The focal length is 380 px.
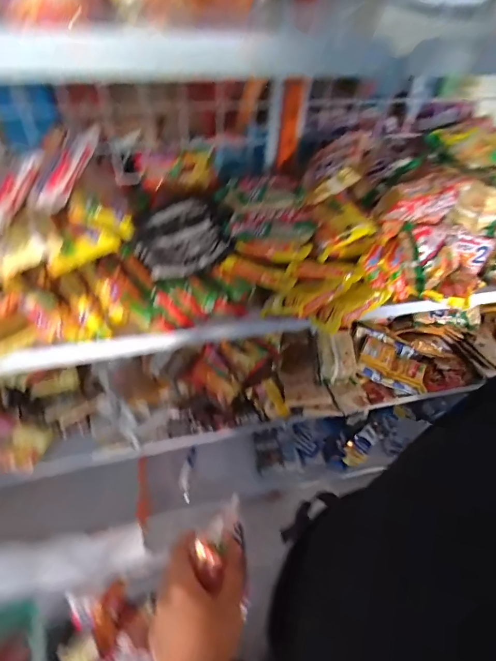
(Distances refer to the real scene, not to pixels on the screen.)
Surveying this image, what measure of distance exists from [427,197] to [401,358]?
0.516 m

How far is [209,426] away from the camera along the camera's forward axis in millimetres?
938

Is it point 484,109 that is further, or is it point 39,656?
point 484,109

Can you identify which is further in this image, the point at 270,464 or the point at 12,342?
the point at 270,464

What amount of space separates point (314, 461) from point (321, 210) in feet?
2.951

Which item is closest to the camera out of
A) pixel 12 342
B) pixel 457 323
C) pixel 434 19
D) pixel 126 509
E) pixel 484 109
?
pixel 12 342

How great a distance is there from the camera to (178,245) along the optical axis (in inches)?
25.20

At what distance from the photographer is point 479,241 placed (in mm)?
737

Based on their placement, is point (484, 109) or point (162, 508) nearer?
point (484, 109)

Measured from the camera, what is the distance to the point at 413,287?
704mm

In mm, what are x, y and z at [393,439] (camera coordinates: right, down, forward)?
(481, 361, 1267)

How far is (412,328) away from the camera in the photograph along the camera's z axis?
3.395 feet

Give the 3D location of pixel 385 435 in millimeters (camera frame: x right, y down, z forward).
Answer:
(479, 364, 1326)

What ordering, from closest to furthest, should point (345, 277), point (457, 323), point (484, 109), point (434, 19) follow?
point (345, 277) → point (434, 19) → point (484, 109) → point (457, 323)

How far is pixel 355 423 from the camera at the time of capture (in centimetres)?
132.1

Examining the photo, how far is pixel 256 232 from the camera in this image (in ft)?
2.146

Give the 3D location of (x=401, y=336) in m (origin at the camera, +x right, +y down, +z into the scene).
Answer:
(0.420, 0.018, 1.045)

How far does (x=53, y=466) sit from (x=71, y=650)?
333mm

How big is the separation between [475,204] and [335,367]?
456 mm

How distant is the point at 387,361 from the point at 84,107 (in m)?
0.867

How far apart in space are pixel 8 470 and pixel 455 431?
2.968ft

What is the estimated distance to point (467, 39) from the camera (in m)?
0.728

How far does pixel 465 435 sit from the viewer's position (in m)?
0.343
